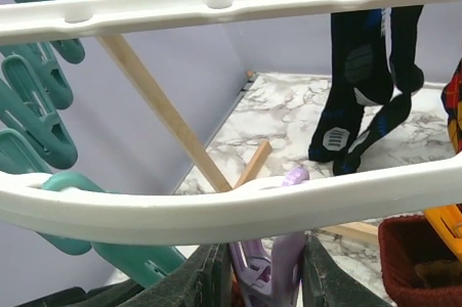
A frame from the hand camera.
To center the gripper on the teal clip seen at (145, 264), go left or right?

left

